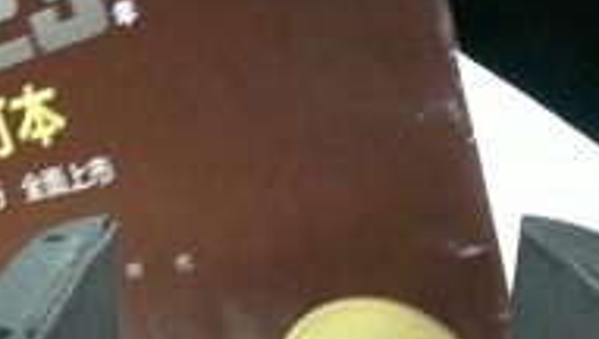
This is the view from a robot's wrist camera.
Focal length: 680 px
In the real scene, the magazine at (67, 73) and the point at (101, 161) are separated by 2 centimetres, point to point.
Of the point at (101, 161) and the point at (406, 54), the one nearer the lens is the point at (406, 54).
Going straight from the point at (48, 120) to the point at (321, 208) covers 6 centimetres.
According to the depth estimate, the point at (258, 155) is 13 centimetres from the camera.
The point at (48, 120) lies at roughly 14 centimetres from the camera.
